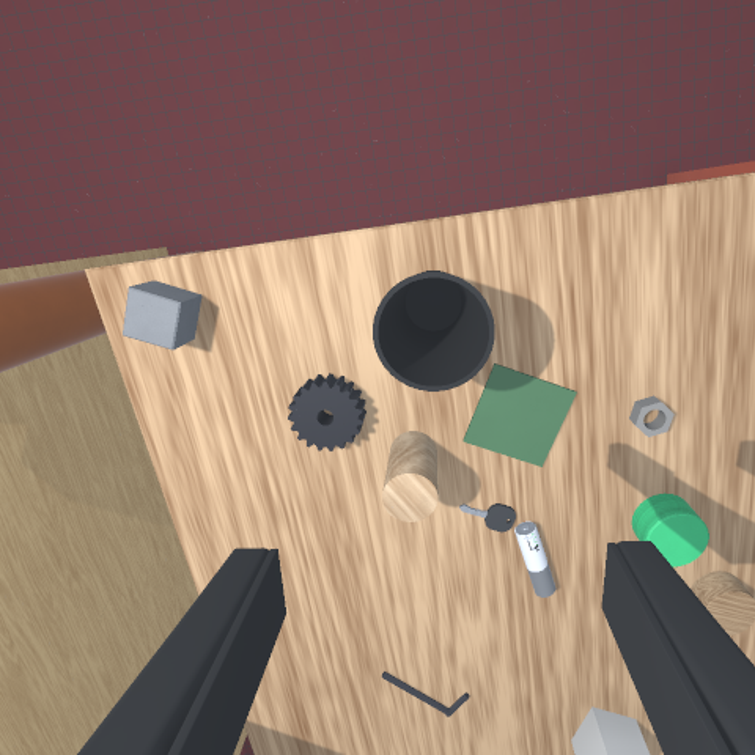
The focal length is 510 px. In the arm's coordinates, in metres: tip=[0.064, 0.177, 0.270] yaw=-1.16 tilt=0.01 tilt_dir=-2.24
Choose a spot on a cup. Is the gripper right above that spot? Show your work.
Cup: at (433, 331)
Going straight down, the gripper lands at: (435, 311)
Error right in the picture ≈ -0.002 m
Error up in the picture ≈ -0.014 m
Picture right, in the arm's axes = (cos(yaw), sin(yaw)) = (cos(-1.16), sin(-1.16)) = (0.399, -0.917)
Picture up, in the arm's axes = (-sin(yaw), cos(yaw)) = (0.917, 0.399)
Move = error right · picture right + error up · picture up = -0.002 · (0.399, -0.917) + (-0.014) · (0.917, 0.399) = (-0.014, -0.004) m
Goal = tip + move = (0.064, 0.177) + (-0.014, -0.004) = (0.050, 0.173) m
Length of the move = √((-0.014)² + (-0.004)²) = 0.015 m
Lined up (within 0.02 m)? 0.015 < 0.02, so yes
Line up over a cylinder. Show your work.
Cylinder: at (411, 477)
Going straight down, the gripper lands at: (435, 311)
Error right in the picture ≈ -0.018 m
Error up in the picture ≈ -0.098 m
Picture right, in the arm's axes = (cos(yaw), sin(yaw)) = (cos(-1.16), sin(-1.16)) = (0.399, -0.917)
Picture up, in the arm's axes = (-sin(yaw), cos(yaw)) = (0.917, 0.399)
Move = error right · picture right + error up · picture up = -0.018 · (0.399, -0.917) + (-0.098) · (0.917, 0.399) = (-0.097, -0.023) m
Goal = tip + move = (0.064, 0.177) + (-0.097, -0.023) = (-0.033, 0.154) m
Length of the move = √((-0.097)² + (-0.023)²) = 0.100 m
Lined up before moving (within 0.02 m)? 0.100 ≥ 0.02, so no
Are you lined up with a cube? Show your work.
Cube: at (161, 315)
Going straight down, the gripper lands at: (435, 311)
Error right in the picture ≈ -0.180 m
Error up in the picture ≈ 0.007 m
Picture right, in the arm's axes = (cos(yaw), sin(yaw)) = (cos(-1.16), sin(-1.16)) = (0.399, -0.917)
Picture up, in the arm's axes = (-sin(yaw), cos(yaw)) = (0.917, 0.399)
Move = error right · picture right + error up · picture up = -0.180 · (0.399, -0.917) + 0.007 · (0.917, 0.399) = (-0.065, 0.168) m
Goal = tip + move = (0.064, 0.177) + (-0.065, 0.168) = (-0.001, 0.345) m
Length of the move = √((-0.065)² + 0.168²) = 0.180 m
Lined up (within 0.02 m)? 0.180 ≥ 0.02, so no
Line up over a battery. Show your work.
Battery: at (535, 559)
Going straight down, the gripper lands at: (435, 311)
Error right in the picture ≈ 0.078 m
Error up in the picture ≈ -0.203 m
Picture right, in the arm's axes = (cos(yaw), sin(yaw)) = (cos(-1.16), sin(-1.16)) = (0.399, -0.917)
Picture up, in the arm's axes = (-sin(yaw), cos(yaw)) = (0.917, 0.399)
Move = error right · picture right + error up · picture up = 0.078 · (0.399, -0.917) + (-0.203) · (0.917, 0.399) = (-0.155, -0.153) m
Goal = tip + move = (0.064, 0.177) + (-0.155, -0.153) = (-0.091, 0.024) m
Length of the move = √((-0.155)² + (-0.153)²) = 0.218 m
Lined up before moving (within 0.02 m)? 0.218 ≥ 0.02, so no
